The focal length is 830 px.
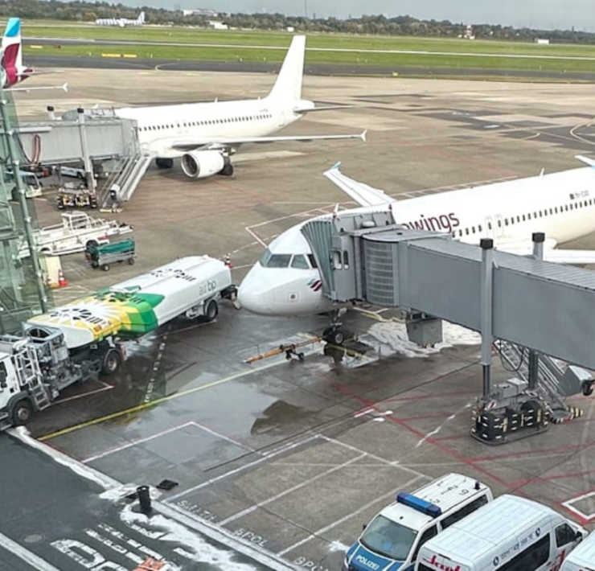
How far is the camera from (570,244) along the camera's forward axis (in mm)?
43156

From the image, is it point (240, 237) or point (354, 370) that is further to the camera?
point (240, 237)

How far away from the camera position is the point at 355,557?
16328 mm

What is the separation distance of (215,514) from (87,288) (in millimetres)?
19481

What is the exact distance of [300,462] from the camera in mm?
21812

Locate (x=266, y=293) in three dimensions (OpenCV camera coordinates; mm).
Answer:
(-1029, 254, 27578)

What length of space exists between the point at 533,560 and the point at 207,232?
1294 inches

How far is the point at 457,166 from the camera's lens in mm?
65188

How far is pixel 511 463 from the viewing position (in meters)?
21.3

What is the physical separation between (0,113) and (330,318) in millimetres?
13879

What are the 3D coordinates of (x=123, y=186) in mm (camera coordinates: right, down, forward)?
(-11283, -6436, 53781)

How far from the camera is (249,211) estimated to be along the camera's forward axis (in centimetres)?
5084

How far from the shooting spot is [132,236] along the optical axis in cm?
4556

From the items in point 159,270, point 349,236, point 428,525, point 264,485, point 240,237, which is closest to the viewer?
point 428,525

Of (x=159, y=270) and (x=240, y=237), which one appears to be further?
(x=240, y=237)

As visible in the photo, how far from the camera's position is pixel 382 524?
55.1 ft

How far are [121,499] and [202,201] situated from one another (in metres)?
35.3

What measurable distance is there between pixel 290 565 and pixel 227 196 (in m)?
39.9

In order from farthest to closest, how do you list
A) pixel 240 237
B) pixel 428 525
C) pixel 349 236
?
pixel 240 237
pixel 349 236
pixel 428 525

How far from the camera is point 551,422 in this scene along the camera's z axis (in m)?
23.5

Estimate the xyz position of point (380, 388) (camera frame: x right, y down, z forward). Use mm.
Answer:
(2631, 3267, 26234)

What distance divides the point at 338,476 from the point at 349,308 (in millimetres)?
12903

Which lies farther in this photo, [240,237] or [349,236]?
[240,237]
